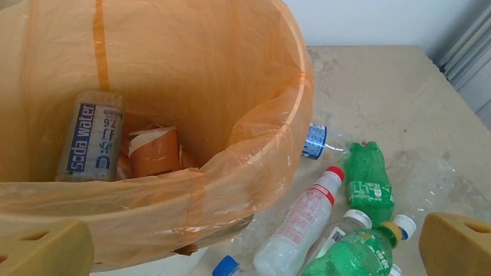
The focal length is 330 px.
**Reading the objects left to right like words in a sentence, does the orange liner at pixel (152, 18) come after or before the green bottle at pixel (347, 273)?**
Before

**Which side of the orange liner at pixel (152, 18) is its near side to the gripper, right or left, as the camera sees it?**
Right

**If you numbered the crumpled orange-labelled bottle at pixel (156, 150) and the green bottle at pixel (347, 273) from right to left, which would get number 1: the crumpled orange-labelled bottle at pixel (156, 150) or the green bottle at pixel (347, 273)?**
The green bottle

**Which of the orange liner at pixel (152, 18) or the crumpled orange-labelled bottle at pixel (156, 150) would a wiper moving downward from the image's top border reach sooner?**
The orange liner

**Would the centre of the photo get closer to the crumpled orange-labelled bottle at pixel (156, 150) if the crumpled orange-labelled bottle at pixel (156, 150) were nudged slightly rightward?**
Yes

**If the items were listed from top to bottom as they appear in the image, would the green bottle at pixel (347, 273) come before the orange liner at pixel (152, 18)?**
No

